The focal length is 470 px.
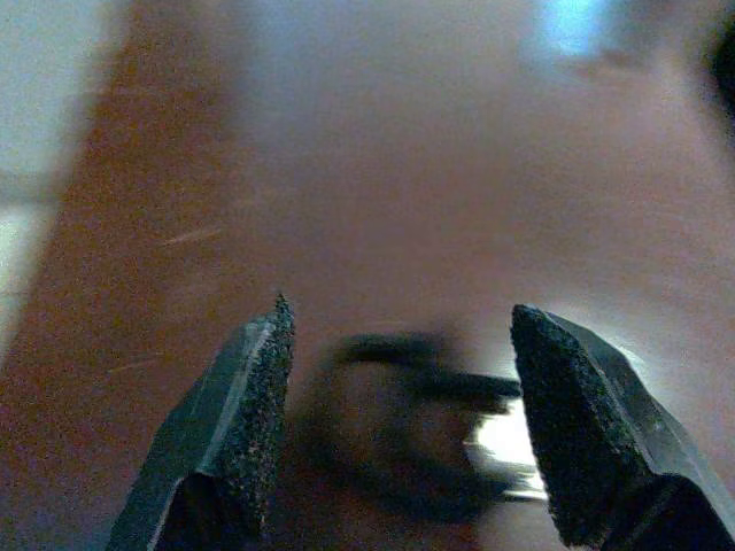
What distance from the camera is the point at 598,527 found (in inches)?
2.91

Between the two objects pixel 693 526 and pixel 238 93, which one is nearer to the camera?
pixel 693 526

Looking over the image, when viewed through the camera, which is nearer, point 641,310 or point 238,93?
point 641,310

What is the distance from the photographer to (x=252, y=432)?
0.077 m

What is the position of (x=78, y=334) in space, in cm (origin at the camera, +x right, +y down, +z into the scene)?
(-8.5, 1.9, 13.7)

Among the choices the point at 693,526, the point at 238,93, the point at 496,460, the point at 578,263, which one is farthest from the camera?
the point at 238,93

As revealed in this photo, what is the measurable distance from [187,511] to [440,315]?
0.306 ft

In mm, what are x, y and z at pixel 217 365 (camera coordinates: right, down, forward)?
(-27, 18, 84)

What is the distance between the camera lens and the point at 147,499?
65 mm

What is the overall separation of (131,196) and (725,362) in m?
0.210

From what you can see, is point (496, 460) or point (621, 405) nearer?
point (621, 405)

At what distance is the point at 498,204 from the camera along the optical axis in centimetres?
18.3

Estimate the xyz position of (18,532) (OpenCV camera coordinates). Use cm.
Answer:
(-7.7, 5.8, 10.3)

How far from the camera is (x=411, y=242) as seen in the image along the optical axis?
16.6 centimetres

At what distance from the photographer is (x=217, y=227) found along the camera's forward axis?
0.168 m

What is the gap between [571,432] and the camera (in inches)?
3.19

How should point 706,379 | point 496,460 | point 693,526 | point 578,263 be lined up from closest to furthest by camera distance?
point 693,526
point 496,460
point 706,379
point 578,263

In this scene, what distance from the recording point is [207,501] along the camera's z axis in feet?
0.223

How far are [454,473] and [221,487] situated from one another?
0.204 feet

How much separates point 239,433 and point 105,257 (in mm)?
112

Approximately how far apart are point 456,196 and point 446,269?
41 mm

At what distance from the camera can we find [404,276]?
0.155m

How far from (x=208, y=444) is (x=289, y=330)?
0.039 m
